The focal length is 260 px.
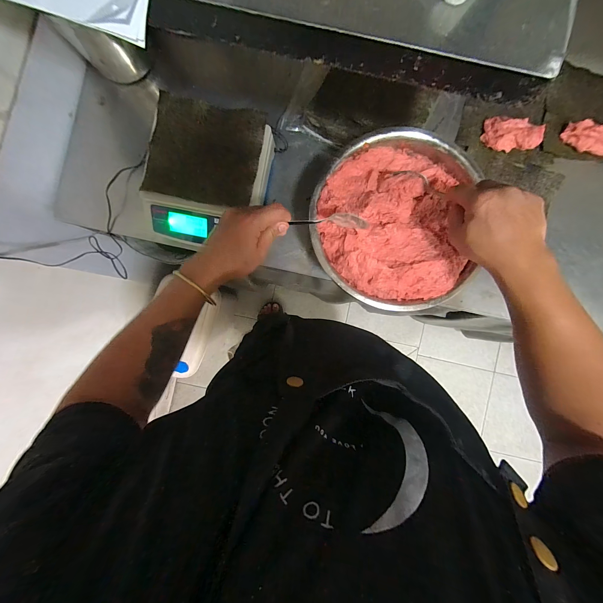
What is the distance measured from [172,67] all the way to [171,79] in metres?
0.022

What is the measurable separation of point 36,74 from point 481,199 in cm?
75.6

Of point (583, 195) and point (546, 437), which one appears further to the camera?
point (583, 195)

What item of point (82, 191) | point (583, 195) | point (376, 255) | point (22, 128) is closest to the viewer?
point (376, 255)

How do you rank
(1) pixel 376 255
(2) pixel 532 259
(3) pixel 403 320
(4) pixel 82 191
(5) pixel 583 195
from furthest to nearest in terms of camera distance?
(3) pixel 403 320
(4) pixel 82 191
(5) pixel 583 195
(1) pixel 376 255
(2) pixel 532 259

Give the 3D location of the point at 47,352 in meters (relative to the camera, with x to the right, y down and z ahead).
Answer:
(-0.607, 0.121, 0.629)

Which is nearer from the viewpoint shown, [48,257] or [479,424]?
[48,257]

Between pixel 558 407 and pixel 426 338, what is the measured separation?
1.111 metres

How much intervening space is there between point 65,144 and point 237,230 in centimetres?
51.2

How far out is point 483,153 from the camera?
21.44 inches

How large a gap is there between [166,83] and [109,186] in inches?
10.39

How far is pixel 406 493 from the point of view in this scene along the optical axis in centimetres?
17.2

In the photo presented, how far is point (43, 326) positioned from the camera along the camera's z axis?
0.622m

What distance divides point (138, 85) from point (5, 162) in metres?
0.297

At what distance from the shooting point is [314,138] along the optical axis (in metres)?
0.535

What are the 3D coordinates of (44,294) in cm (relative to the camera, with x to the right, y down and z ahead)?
(-58.1, -1.7, 59.4)

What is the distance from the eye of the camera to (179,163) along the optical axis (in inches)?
18.93

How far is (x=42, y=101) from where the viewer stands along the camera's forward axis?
48.6 centimetres

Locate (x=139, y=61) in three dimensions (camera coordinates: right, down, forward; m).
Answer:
(-0.322, -0.477, 0.524)

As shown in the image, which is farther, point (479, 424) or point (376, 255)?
point (479, 424)

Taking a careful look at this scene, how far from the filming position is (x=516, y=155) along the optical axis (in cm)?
54.3

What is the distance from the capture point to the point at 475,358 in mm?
1271

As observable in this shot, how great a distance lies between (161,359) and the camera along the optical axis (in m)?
0.337
